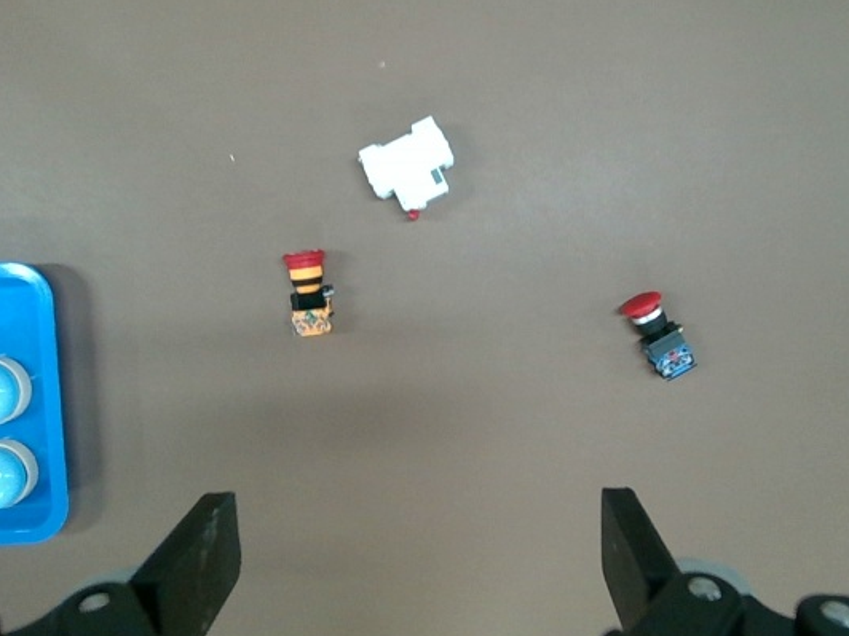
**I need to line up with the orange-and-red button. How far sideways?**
121 mm left to line up with the orange-and-red button.

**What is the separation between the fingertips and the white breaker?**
Roughly 417 mm.

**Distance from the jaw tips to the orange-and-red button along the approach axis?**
The orange-and-red button is 405 mm ahead.

